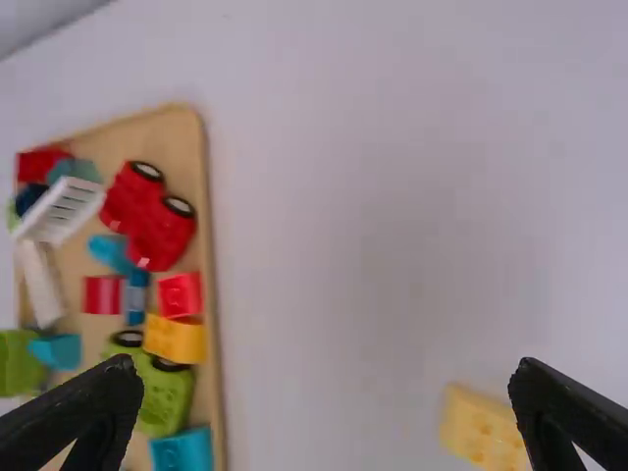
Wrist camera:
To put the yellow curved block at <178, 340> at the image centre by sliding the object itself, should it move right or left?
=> right
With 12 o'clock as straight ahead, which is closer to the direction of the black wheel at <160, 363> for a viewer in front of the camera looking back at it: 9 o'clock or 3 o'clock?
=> 3 o'clock
